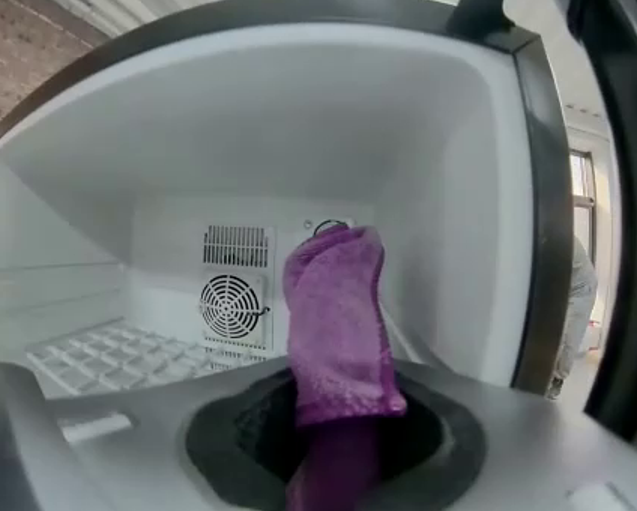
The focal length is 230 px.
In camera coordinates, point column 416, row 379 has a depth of 0.074 meters.
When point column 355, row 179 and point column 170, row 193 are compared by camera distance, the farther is point column 170, row 193.
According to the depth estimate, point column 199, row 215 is 0.287 meters from the camera.
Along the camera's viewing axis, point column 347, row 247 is 0.097 meters out.
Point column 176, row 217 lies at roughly 0.288 meters from the camera.
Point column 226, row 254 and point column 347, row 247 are 0.233 meters apart.
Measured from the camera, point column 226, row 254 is 0.288 meters away.
